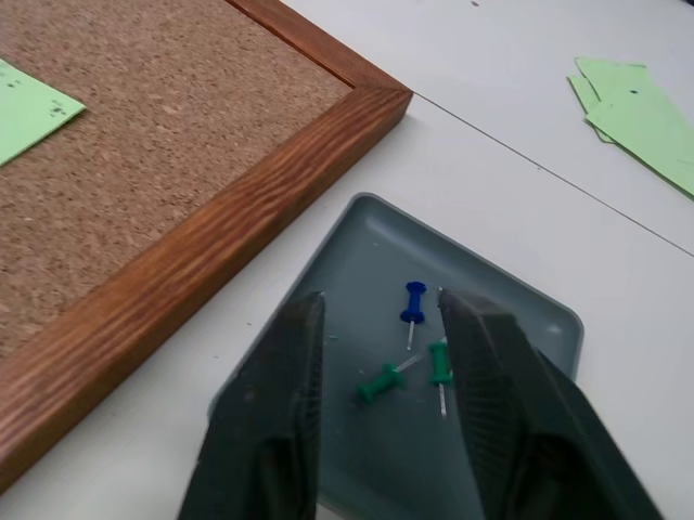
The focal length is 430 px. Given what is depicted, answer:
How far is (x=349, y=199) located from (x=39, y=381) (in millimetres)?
105

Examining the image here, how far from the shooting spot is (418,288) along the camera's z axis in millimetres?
141

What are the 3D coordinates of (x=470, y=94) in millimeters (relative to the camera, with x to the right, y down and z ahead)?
(63, -82, 208)

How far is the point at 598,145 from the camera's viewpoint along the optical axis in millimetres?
217

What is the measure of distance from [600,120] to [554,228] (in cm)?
9.2

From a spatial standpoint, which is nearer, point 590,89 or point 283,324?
point 283,324

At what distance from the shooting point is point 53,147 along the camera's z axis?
0.409 ft

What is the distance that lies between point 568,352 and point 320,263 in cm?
8.9

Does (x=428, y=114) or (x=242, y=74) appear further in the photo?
(x=428, y=114)

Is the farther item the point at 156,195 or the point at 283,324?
the point at 156,195

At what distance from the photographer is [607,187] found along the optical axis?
0.202 m

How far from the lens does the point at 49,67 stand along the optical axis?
13.9 cm

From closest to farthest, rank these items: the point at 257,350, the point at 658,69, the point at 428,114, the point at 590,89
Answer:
the point at 257,350
the point at 428,114
the point at 590,89
the point at 658,69

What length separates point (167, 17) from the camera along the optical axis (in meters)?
0.165

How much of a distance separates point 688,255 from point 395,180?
0.470 ft

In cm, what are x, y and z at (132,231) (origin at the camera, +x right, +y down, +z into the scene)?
(-5.8, -0.8, 11.9)

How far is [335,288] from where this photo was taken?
0.135 metres

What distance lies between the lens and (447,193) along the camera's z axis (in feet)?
0.563

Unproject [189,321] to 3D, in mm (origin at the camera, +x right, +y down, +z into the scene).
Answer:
(-43, 17, 120)

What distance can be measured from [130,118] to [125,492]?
0.357 feet

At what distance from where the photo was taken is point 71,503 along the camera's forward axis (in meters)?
0.094

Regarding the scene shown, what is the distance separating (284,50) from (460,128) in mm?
84

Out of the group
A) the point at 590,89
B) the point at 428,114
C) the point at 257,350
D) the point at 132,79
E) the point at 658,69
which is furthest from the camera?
the point at 658,69
